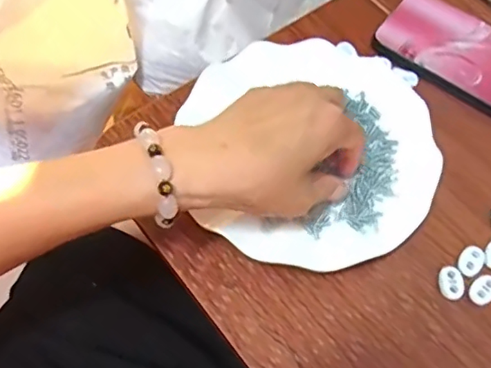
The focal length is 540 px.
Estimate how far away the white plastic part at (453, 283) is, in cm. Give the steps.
Edge pixels: (451, 266), (451, 300)
Actual size ~ 2.4 cm
Size in the image = 300 - 266 = 34 px
Distance from the camera = focal length * actual size / size in the image = 540 * 2.4 / 34 = 38.1 cm
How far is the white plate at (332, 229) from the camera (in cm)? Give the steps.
Edge pixels: (174, 123), (430, 123)
Actual size ~ 19.0 cm
Size in the image = 430 - 174 = 256 px
Distance from the camera = focal length * actual size / size in the image = 540 * 19.0 / 256 = 40.1 cm
